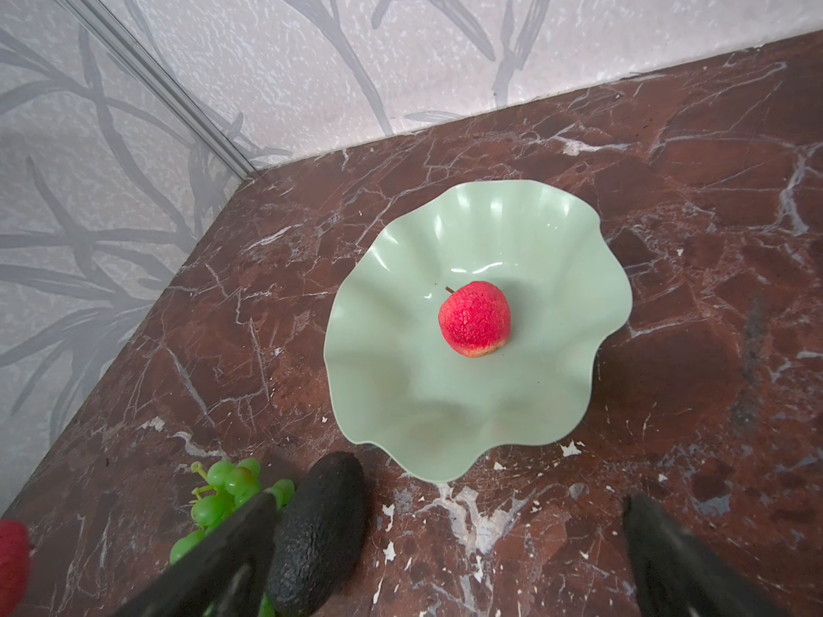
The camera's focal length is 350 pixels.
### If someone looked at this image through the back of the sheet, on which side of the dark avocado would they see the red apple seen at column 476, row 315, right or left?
left

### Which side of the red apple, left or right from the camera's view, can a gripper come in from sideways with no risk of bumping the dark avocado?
right

